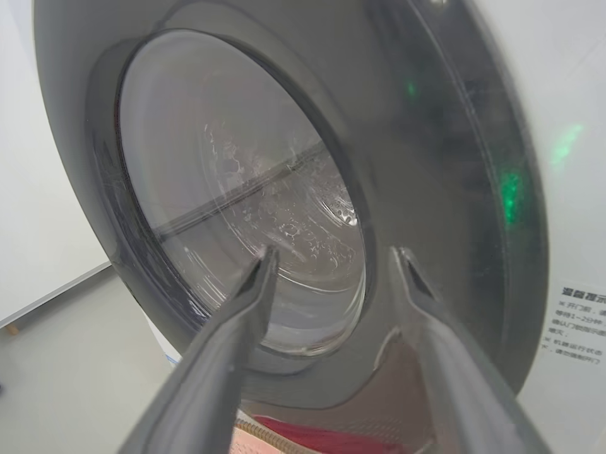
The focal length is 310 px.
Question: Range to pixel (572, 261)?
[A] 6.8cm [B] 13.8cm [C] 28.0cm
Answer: B

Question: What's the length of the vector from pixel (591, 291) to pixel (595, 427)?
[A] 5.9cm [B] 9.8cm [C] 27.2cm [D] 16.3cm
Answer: B

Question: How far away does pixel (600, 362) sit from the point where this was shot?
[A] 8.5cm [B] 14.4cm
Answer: B

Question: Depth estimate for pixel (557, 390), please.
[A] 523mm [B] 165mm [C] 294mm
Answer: B

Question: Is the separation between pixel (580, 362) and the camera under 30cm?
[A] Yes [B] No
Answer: A

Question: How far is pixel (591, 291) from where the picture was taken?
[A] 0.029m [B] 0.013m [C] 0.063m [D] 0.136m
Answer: D

